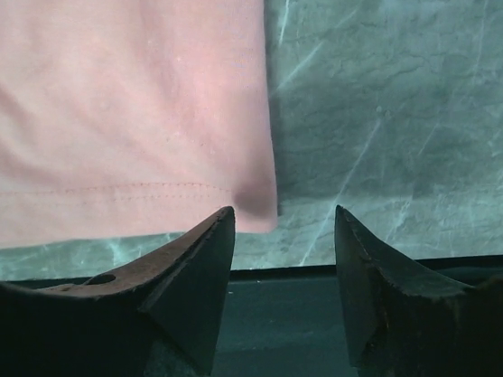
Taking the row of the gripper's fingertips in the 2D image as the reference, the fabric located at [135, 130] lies above it.
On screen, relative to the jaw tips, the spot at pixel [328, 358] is lower.
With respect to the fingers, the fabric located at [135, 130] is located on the left.
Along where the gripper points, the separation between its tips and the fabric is 2.4 centimetres.
